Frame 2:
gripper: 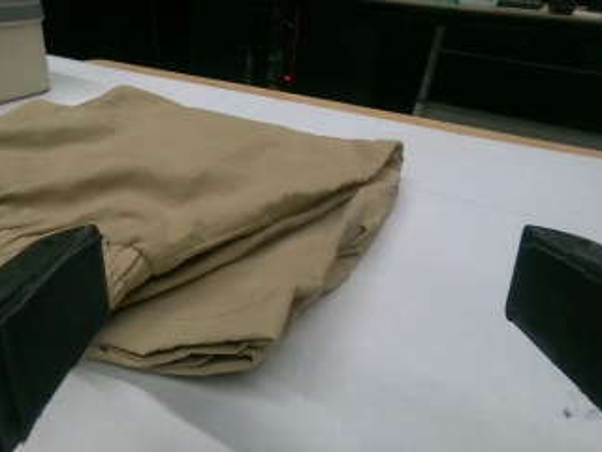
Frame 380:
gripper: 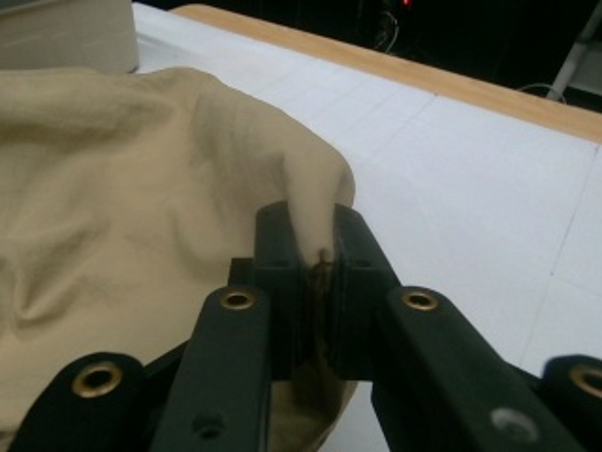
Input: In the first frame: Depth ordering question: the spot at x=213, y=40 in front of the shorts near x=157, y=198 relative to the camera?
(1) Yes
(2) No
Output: 2
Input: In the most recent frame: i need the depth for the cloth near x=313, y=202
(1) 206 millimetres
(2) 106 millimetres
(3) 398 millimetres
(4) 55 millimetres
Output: 2
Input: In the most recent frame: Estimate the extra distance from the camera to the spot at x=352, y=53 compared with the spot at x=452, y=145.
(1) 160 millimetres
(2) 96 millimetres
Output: 1
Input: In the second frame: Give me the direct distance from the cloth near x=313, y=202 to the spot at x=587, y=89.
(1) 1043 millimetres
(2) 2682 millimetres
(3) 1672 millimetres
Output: 3
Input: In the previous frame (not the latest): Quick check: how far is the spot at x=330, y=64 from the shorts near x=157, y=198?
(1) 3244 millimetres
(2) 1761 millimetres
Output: 2
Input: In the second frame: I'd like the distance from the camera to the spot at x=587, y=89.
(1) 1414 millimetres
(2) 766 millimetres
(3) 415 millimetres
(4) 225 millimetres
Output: 1
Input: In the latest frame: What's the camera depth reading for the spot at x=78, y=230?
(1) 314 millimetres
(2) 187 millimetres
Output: 2
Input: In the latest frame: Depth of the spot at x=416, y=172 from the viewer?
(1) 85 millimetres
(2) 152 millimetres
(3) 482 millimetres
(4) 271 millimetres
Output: 4
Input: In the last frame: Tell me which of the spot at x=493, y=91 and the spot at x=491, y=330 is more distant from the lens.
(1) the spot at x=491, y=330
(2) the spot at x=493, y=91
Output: 2
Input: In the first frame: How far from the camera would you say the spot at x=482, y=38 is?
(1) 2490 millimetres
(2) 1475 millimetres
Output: 2
